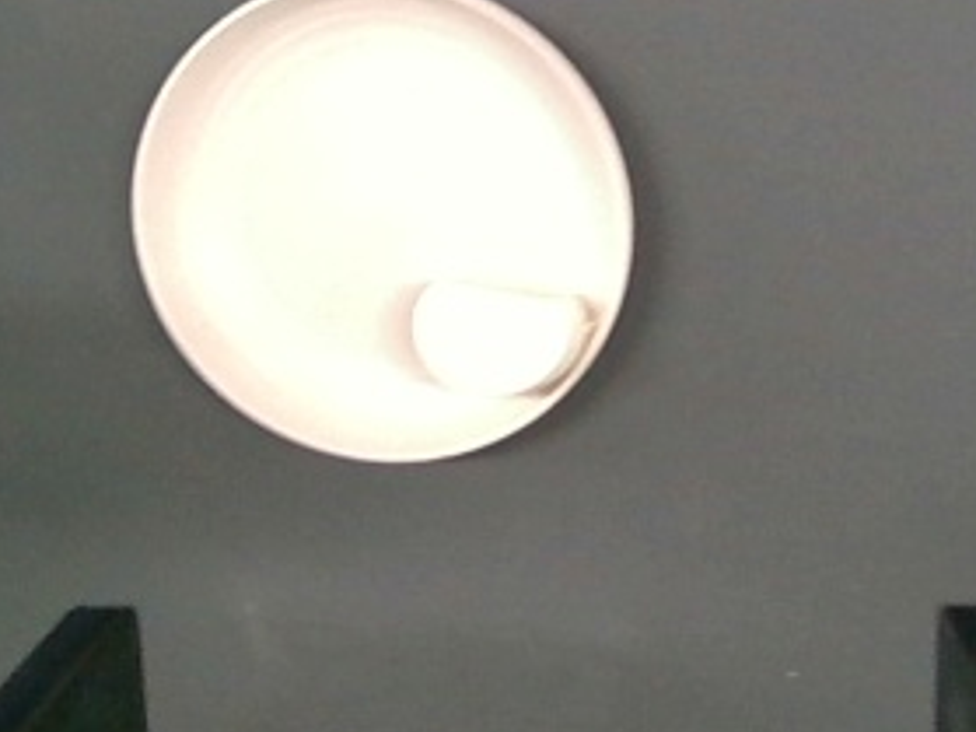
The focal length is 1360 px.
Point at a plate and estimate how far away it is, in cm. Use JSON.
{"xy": [379, 204], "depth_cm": 54.8}
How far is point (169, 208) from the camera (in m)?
0.54
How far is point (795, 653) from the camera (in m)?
0.58
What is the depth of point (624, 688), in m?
0.59
